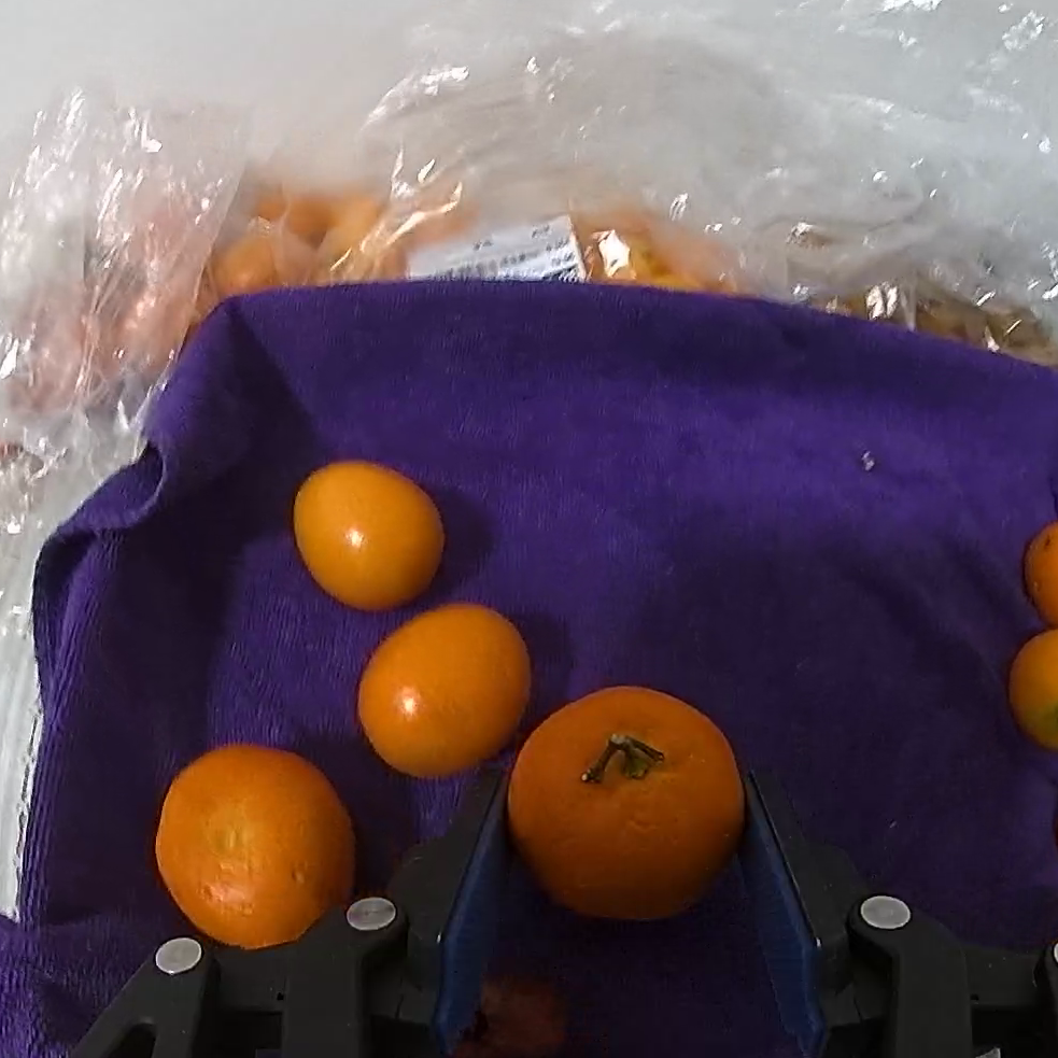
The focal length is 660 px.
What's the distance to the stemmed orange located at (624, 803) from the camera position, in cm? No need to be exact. 10 cm.
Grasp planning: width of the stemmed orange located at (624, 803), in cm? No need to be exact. 4 cm.
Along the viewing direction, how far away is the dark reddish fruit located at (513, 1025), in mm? 94 mm.
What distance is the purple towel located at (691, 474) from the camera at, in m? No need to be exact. 0.19 m.
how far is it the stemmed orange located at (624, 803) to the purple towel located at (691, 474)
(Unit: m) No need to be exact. 0.12 m.
